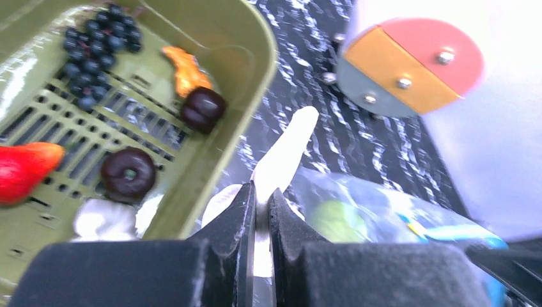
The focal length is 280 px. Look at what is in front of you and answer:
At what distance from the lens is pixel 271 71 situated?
0.313m

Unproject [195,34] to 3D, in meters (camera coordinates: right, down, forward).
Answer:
(-0.100, -0.172, 0.388)

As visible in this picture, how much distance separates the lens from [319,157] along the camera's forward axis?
530mm

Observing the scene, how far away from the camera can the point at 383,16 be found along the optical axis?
0.428 m

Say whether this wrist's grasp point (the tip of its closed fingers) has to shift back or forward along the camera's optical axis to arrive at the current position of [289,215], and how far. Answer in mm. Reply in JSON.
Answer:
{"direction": "back", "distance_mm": 50}

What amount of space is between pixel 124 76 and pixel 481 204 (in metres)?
0.870

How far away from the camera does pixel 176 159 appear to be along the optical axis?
15.13 inches

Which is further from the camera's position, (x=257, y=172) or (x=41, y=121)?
(x=41, y=121)

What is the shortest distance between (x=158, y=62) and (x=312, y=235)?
1.314 ft

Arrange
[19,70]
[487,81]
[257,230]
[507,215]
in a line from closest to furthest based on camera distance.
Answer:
[257,230]
[19,70]
[487,81]
[507,215]

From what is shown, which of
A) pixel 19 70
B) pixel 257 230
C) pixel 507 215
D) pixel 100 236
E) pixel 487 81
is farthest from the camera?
pixel 507 215

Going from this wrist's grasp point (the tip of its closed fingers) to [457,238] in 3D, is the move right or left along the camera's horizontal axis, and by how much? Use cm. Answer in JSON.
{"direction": "right", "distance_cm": 18.7}

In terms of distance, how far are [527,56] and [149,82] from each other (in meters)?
0.735

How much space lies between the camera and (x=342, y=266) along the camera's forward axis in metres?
0.032

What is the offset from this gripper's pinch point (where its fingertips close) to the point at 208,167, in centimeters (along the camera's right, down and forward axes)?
(-5.8, -0.7, 13.8)

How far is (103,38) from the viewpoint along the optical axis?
0.346m

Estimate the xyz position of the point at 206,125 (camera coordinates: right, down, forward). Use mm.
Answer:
(-79, -41, 369)

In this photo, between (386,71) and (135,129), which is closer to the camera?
(135,129)

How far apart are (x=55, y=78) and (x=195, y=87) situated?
171 mm

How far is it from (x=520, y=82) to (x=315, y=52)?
1.457 feet

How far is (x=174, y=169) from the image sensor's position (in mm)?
380

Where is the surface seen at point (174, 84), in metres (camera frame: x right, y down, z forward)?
(-0.137, -0.106, 0.410)

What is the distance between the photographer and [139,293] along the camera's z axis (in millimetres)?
30

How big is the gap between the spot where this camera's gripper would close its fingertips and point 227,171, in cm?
29.1

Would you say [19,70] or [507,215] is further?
[507,215]

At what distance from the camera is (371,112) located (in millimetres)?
638

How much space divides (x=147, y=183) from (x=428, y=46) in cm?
45.4
